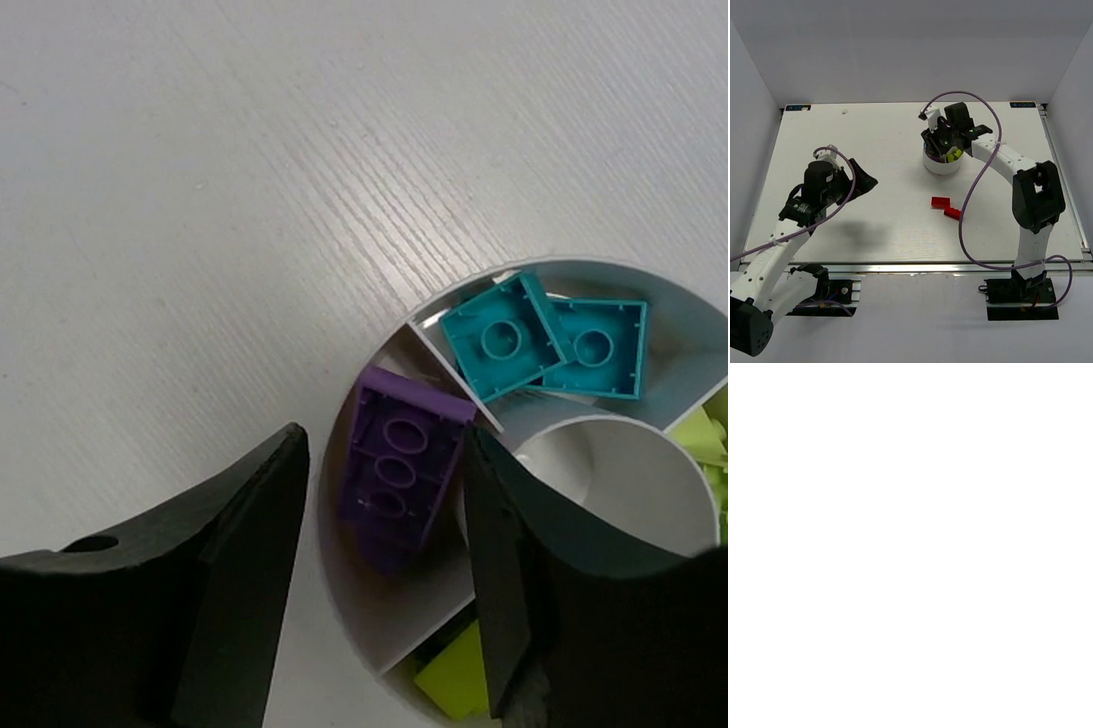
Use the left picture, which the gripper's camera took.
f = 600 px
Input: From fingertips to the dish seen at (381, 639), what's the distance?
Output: 6.9 cm.
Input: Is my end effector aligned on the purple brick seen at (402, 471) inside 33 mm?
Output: Yes.
